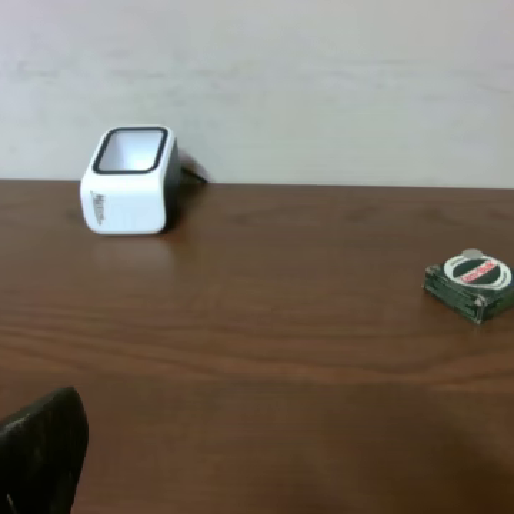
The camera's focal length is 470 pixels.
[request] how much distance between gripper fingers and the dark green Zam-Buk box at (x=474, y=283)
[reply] About 319 millimeters.
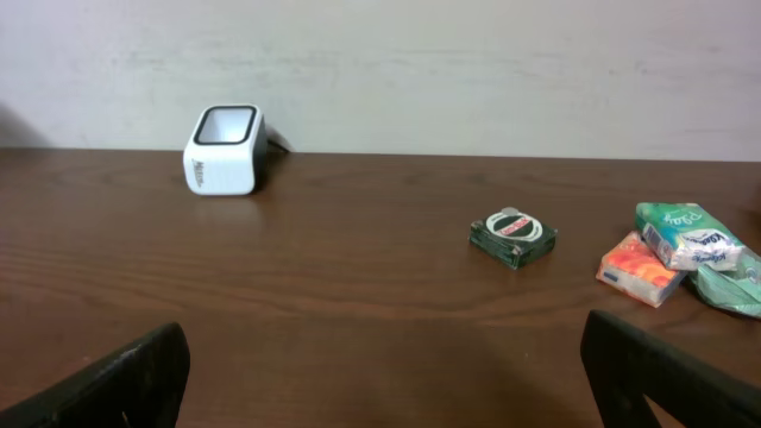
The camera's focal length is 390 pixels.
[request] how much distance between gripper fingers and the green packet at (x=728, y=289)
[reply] About 366 millimeters.
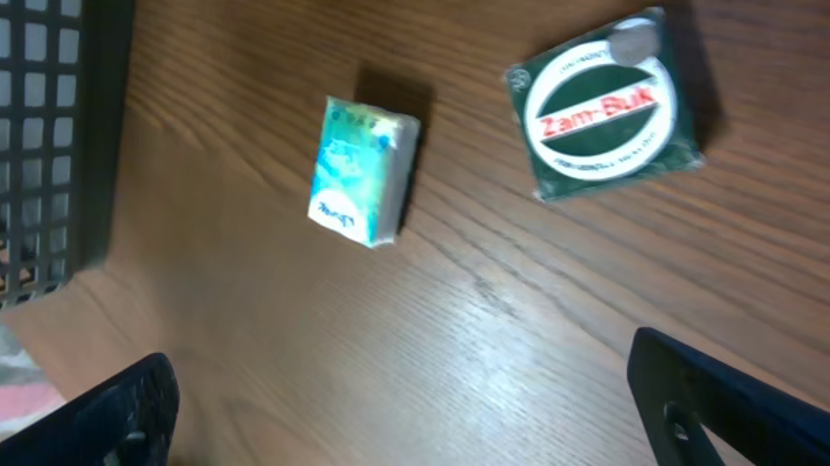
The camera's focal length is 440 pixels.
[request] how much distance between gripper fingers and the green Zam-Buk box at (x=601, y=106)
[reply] About 144 millimeters.
